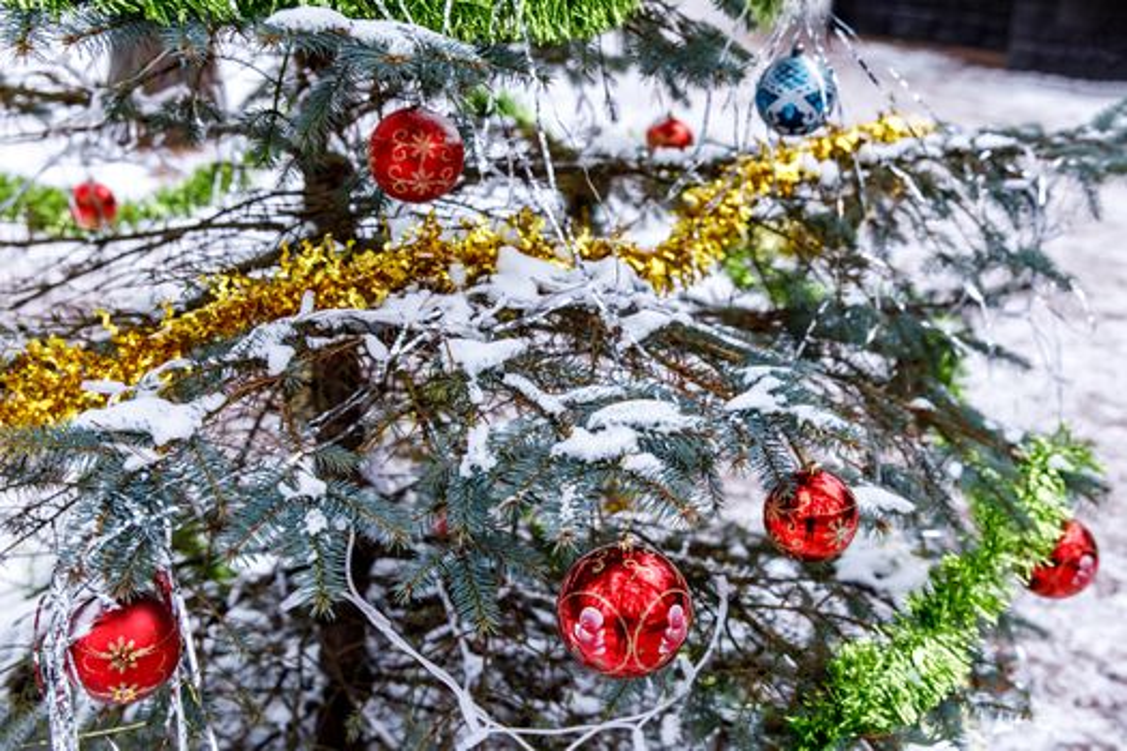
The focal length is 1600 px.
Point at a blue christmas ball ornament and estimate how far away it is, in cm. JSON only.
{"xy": [797, 95], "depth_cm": 142.0}
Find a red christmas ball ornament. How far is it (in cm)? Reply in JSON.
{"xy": [623, 610], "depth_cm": 98.9}
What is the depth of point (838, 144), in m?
1.489
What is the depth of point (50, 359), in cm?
109.7
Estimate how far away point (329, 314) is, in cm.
111.8
